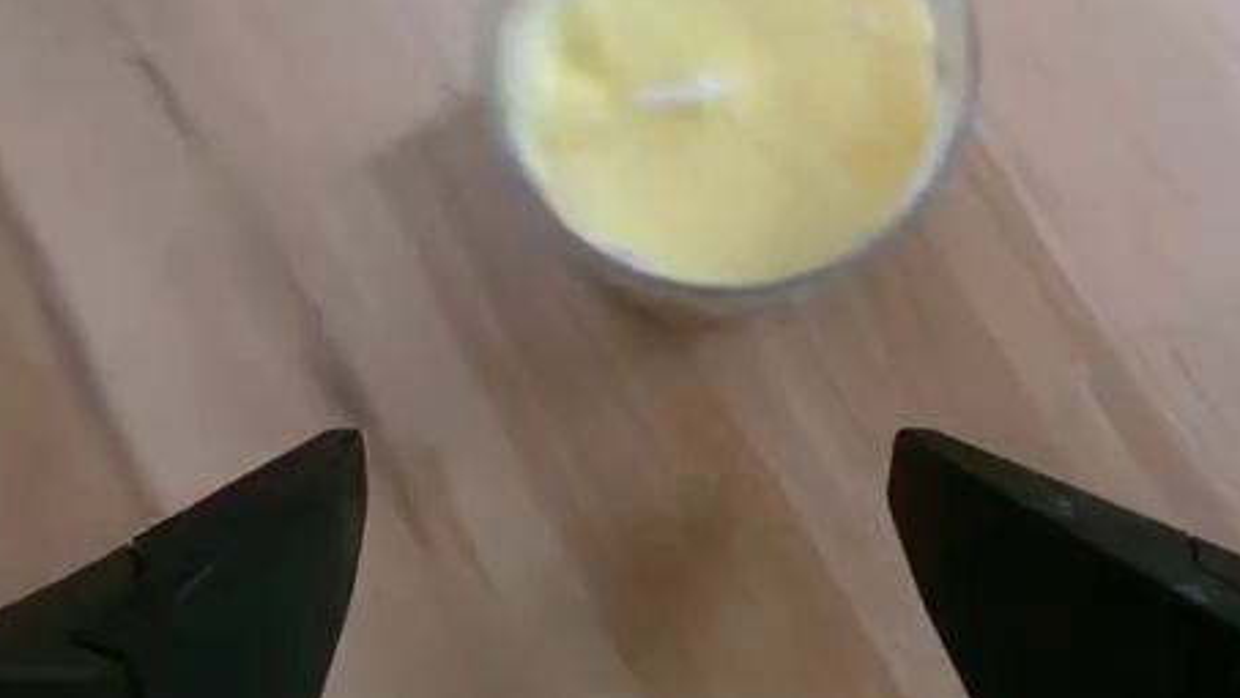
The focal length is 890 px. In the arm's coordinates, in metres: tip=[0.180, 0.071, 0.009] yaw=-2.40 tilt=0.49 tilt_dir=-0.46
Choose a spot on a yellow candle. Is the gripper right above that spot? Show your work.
Yellow candle: pixel (724, 86)
Going straight down, the gripper lands at: (664, 452)
Gap right in the picture ~ 0.010 m
Gap up in the picture ~ 0.044 m
Picture right, in the arm's axes = (cos(yaw), sin(yaw)) = (cos(-2.40), sin(-2.40)) = (-0.737, -0.675)
Picture up, in the arm's axes = (-sin(yaw), cos(yaw)) = (0.675, -0.737)
Move = gap right * picture right + gap up * picture up = 0.010 * (-0.737, -0.675) + 0.044 * (0.675, -0.737) = (0.022, -0.039) m
Target = tip + move = (0.180, 0.071) + (0.022, -0.039) = (0.202, 0.032) m
Distance to move = sqrt(0.022**2 + (-0.039)**2) = 0.045 m
Lined up (within 0.02 m)? 0.045 >= 0.02, so no
